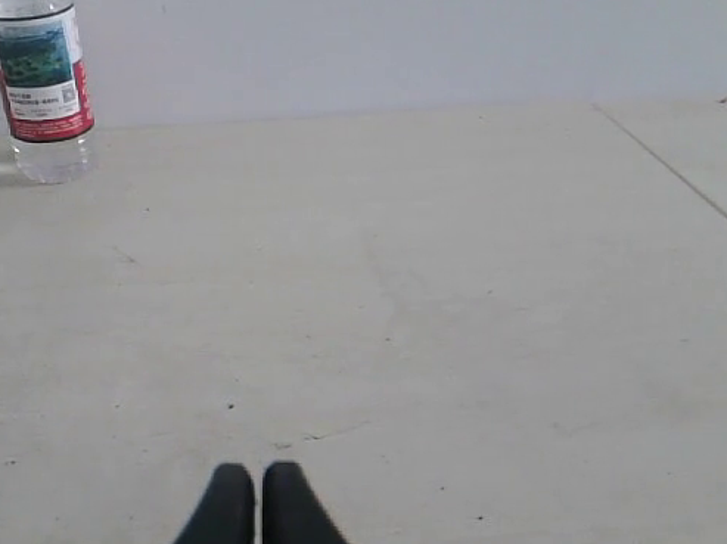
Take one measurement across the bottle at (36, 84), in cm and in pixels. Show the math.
Physical size ≈ 6.2 cm
Endpoints: (2, 93), (84, 73)
Size in the image = √((84 − 2)² + (93 − 73)²) = 84 px
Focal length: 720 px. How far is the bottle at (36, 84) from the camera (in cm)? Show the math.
Distance = focal length × physical size ÷ size in the image = 720 × 6.2 ÷ 84 = 53.1 cm
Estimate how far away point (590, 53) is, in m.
0.66
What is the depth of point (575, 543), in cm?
30.2
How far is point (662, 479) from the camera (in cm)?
32.9
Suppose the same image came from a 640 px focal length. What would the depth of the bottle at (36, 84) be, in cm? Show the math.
Distance = focal length × physical size ÷ size in the image = 640 × 6.2 ÷ 84 = 47.2 cm
